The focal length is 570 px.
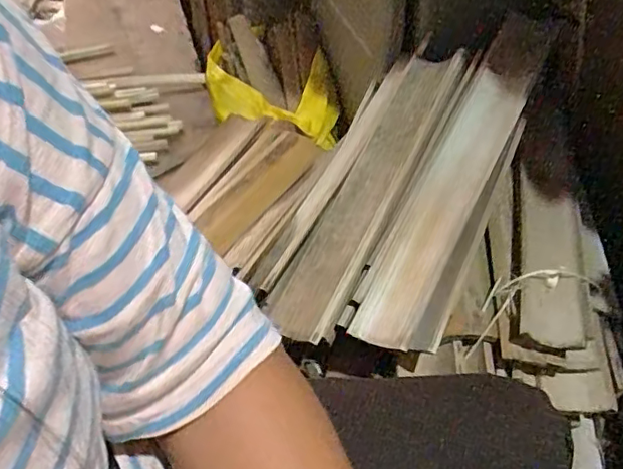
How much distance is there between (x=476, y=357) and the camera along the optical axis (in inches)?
23.18

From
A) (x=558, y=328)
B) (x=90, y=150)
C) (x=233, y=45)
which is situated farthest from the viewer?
(x=233, y=45)

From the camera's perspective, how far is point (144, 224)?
27.5cm

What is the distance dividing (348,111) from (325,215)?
0.542m

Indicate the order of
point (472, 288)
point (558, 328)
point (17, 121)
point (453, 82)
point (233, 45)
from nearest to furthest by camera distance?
1. point (17, 121)
2. point (558, 328)
3. point (472, 288)
4. point (453, 82)
5. point (233, 45)

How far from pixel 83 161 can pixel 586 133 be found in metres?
0.546

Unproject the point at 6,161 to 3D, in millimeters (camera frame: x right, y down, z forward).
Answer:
(-113, -27, 219)

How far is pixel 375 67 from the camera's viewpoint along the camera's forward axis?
1033 millimetres

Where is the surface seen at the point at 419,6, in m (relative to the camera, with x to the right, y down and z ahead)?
(0.166, -0.345, 0.874)

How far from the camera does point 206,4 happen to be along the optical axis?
3.832ft

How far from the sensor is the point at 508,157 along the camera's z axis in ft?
2.126

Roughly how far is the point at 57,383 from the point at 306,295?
39.7cm

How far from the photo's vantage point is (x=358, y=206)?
65.3 centimetres

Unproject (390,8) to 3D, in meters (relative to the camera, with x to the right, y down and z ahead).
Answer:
(0.132, -0.369, 0.945)

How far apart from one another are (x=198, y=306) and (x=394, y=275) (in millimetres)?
337

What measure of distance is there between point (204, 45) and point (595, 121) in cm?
88.5

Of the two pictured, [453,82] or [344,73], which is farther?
[344,73]

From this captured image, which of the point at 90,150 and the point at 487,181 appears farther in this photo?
the point at 487,181

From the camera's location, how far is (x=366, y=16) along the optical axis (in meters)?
1.013

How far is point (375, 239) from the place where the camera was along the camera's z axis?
2.058 ft

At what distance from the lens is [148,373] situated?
28.2 centimetres

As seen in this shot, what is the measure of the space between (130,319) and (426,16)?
0.752 m

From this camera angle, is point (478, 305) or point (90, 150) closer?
point (90, 150)
